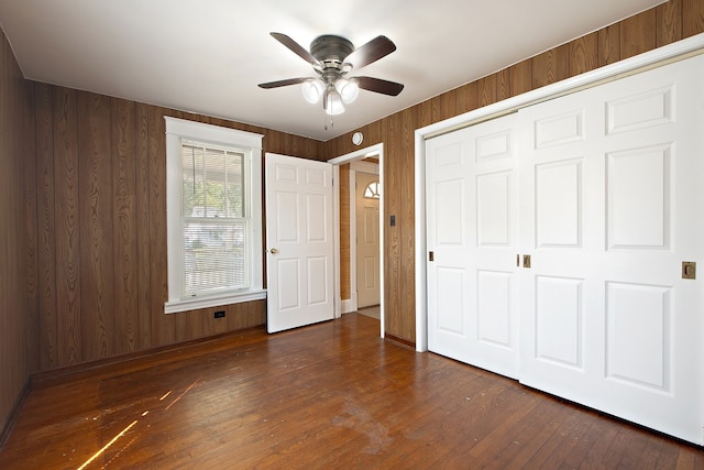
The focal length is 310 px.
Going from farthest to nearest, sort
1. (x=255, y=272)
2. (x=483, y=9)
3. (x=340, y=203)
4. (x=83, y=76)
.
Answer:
(x=340, y=203) > (x=255, y=272) > (x=83, y=76) > (x=483, y=9)

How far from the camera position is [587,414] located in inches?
83.4

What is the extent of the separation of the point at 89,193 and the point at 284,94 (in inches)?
81.3

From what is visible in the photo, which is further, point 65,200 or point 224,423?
point 65,200

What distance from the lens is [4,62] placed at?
6.87ft

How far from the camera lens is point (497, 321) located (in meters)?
2.73

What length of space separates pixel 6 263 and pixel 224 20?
84.0 inches

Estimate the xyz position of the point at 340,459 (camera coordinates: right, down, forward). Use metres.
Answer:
(-0.06, 1.21, 1.70)

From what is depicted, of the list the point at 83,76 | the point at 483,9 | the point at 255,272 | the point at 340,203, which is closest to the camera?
the point at 483,9

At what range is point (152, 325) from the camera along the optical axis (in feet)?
10.8

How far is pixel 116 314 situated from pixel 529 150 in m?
4.02

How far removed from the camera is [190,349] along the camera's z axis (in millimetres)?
3412

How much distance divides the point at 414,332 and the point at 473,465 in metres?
1.70

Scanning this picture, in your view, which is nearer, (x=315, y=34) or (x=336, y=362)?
(x=315, y=34)

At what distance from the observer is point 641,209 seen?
6.42 ft

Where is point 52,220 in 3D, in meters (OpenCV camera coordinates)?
(-2.66, -0.13, 2.79)

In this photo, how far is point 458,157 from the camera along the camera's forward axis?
3000mm

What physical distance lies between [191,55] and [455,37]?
1.95 metres

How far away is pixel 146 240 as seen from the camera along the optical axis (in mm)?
3260

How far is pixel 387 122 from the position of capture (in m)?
3.63

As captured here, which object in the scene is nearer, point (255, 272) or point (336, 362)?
point (336, 362)

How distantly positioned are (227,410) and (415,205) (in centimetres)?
245

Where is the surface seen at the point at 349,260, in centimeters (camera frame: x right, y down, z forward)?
(-4, 40, 497)
